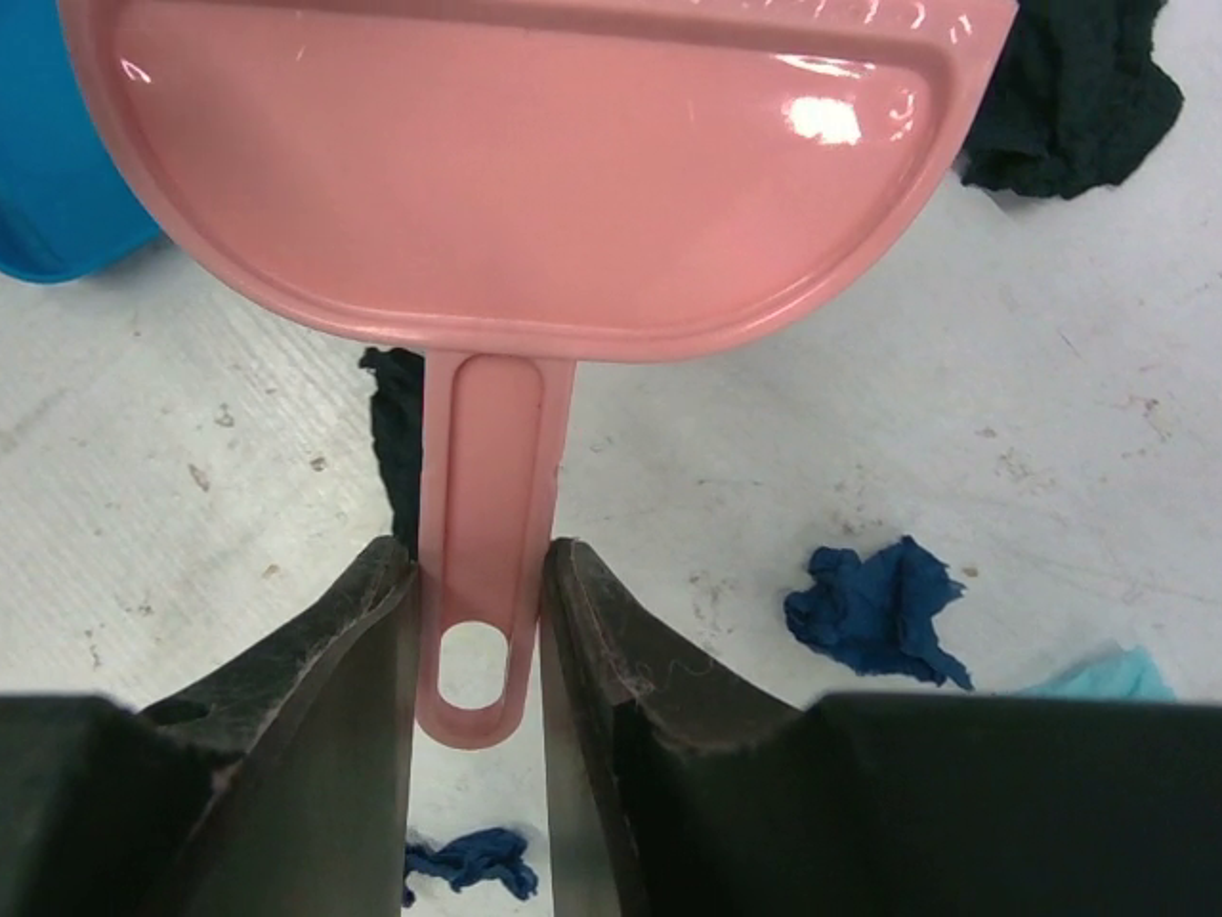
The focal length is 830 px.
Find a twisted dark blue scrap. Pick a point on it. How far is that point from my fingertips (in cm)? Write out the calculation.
Where the fingertips would meet: at (479, 559), depth ≈ 14.9 cm
Twisted dark blue scrap: at (858, 616), depth ≈ 25.5 cm
Forward = object depth − fingertip depth = 25.5 − 14.9 = 10.6 cm
Right of the fingertips ≈ 11.5 cm
Down from the fingertips ≈ 3.1 cm
Total distance = √(forward² + right² + down²) = √(10.6² + 11.5² + 3.1²) = 15.9 cm
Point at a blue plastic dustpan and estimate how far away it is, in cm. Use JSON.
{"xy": [4, 167], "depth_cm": 29.3}
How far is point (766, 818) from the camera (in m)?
0.039
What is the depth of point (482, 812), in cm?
29.7
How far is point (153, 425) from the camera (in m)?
0.298
